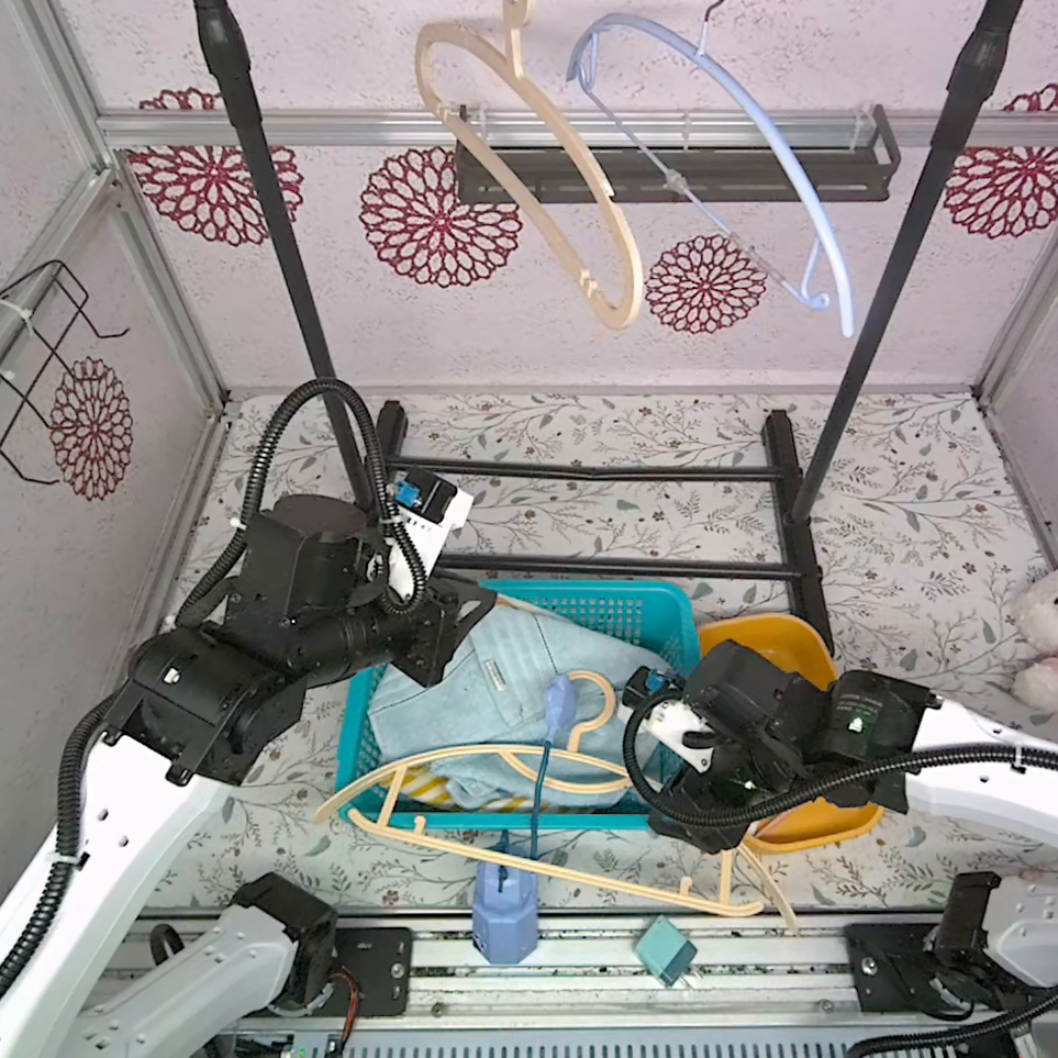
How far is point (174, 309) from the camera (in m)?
1.127
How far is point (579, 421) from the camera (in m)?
1.203
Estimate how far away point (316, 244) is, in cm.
107.8
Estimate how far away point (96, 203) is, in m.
0.917
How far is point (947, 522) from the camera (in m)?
1.087
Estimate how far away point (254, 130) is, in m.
0.675
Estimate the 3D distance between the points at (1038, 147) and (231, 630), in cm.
104.5
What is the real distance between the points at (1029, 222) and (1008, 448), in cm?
34.2
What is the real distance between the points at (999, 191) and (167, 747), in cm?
109.3
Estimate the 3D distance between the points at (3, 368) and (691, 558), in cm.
77.6
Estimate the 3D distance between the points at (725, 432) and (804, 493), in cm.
21.6
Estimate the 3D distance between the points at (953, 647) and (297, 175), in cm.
97.8
